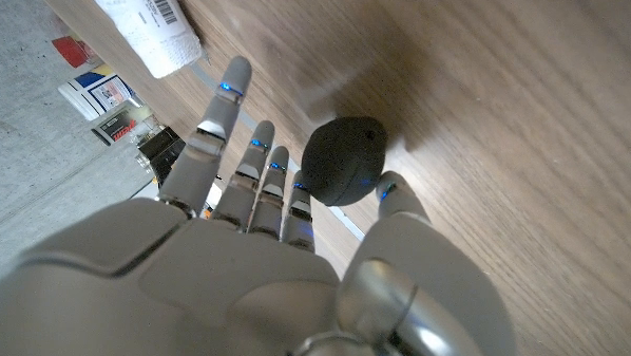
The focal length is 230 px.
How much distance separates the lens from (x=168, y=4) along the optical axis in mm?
174

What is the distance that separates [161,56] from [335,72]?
0.463ft

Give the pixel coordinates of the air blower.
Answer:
(342,158)

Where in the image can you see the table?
(522,111)

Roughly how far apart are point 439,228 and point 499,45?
0.12 meters

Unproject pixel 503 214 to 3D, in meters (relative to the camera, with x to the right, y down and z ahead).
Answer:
(0.109, 0.020, 0.140)

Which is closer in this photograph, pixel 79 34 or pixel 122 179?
pixel 79 34

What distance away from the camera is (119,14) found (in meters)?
0.16

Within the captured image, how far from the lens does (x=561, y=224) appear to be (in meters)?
0.12

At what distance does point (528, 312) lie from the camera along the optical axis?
18.2cm

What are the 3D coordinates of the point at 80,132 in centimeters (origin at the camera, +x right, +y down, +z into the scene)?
(-106.1, -18.9, 101.8)

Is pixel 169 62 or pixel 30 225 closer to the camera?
pixel 169 62

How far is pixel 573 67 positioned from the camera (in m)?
0.09

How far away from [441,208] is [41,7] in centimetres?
106.0

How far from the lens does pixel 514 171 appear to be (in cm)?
12.1

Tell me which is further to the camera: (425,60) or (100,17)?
(100,17)

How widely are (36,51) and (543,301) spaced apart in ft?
3.95

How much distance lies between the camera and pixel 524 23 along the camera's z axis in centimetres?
8.6

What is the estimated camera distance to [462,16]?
0.309 ft
